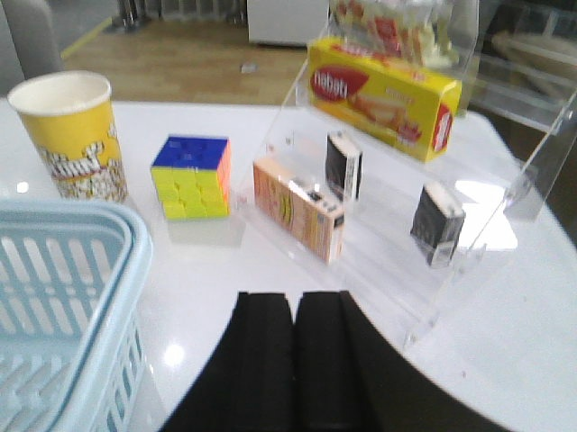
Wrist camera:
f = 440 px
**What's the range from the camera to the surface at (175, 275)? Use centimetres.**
55.1

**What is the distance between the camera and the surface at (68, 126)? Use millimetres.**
534

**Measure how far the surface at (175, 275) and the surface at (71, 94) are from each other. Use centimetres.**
28.9

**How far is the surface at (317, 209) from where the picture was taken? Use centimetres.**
52.0

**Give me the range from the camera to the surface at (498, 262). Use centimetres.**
57.8

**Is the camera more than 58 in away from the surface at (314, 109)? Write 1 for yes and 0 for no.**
0

